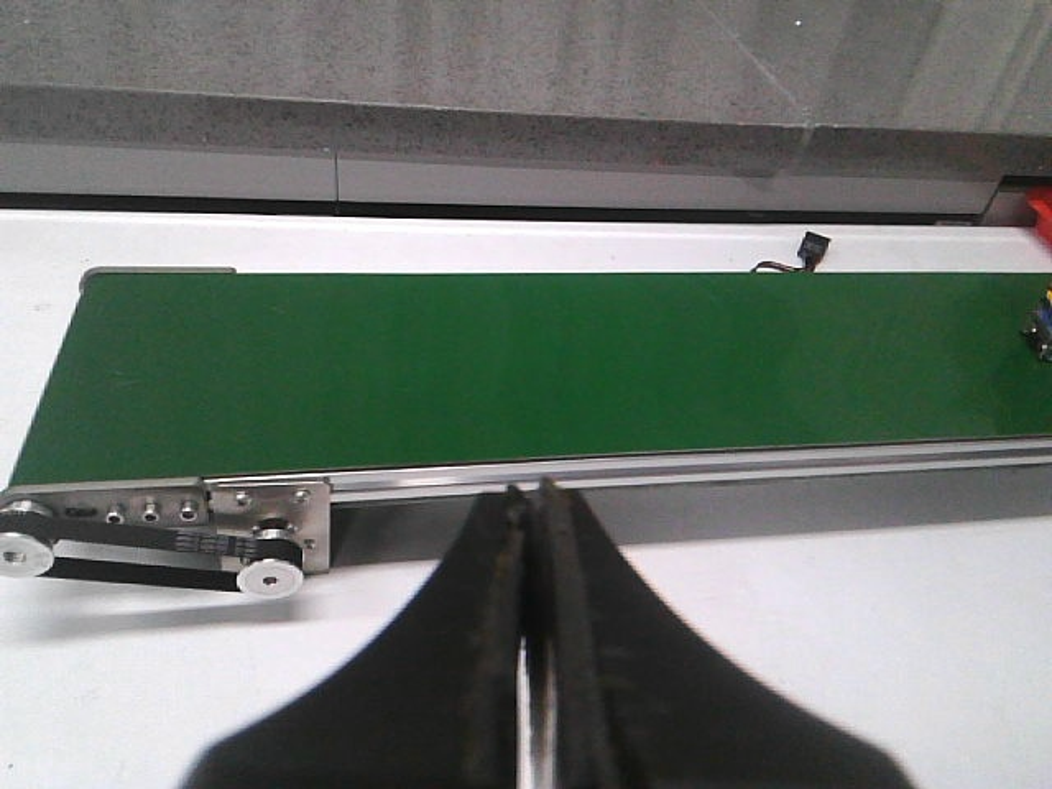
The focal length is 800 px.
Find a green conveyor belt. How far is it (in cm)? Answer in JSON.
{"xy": [188, 373], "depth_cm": 39.2}
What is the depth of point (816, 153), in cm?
66.8
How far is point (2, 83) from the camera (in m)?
0.535
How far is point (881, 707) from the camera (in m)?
0.381
